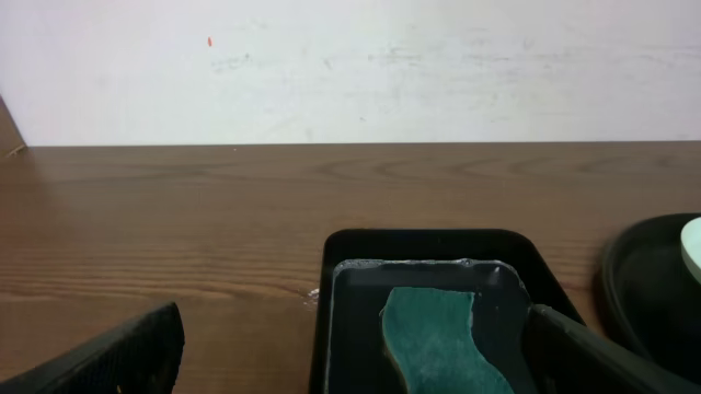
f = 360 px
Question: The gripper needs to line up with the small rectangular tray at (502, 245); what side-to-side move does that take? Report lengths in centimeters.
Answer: 14.1 centimeters right, approximately.

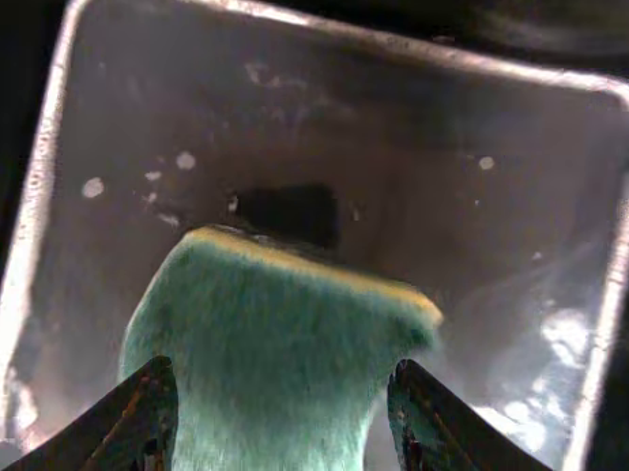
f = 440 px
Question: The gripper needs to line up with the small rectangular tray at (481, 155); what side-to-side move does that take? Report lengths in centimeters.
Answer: 5.8 centimeters right, approximately.

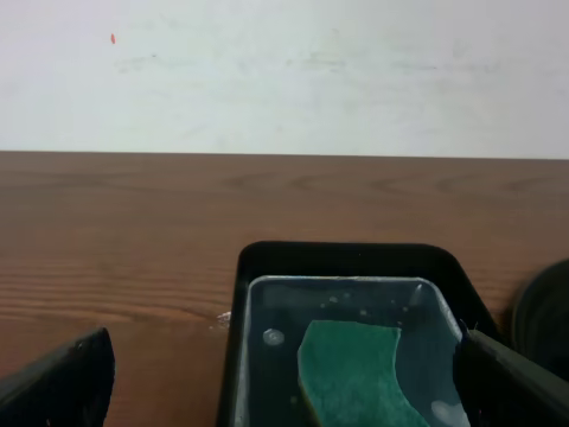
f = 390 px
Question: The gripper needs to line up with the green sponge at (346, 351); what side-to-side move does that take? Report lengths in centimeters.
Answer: 4.3 centimeters right, approximately.

